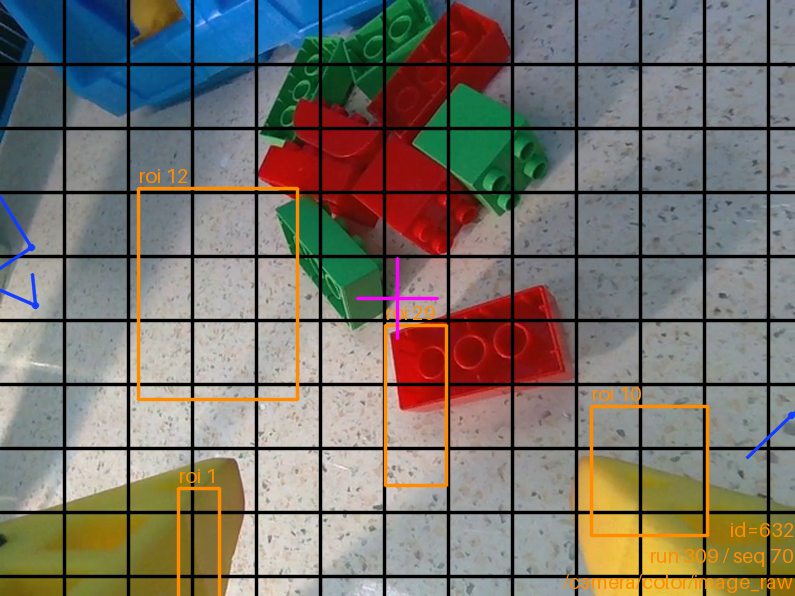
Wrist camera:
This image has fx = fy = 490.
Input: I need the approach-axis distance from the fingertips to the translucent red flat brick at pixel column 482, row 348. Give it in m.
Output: Around 0.087 meters.
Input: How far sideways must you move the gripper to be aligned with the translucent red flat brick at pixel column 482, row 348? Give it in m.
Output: 0.029 meters right.
